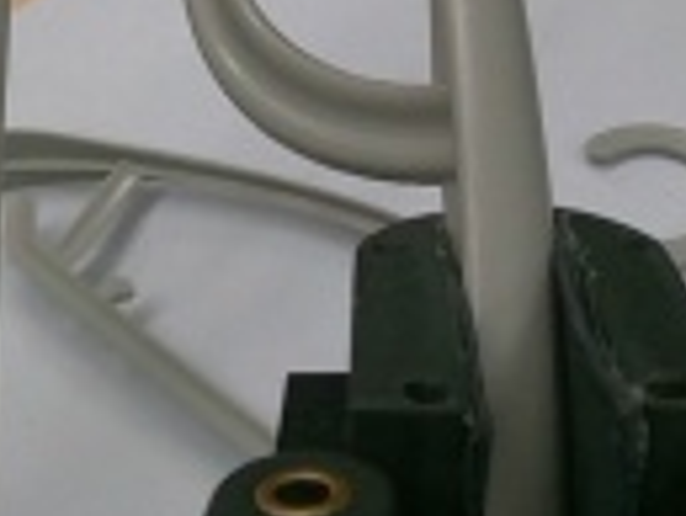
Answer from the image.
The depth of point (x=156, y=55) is 18.4 in.
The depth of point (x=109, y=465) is 14.0 in.
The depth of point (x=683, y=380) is 2.7 in.
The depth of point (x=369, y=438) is 2.8 in.
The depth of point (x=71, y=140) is 16.4 in.
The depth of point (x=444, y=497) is 2.9 in.
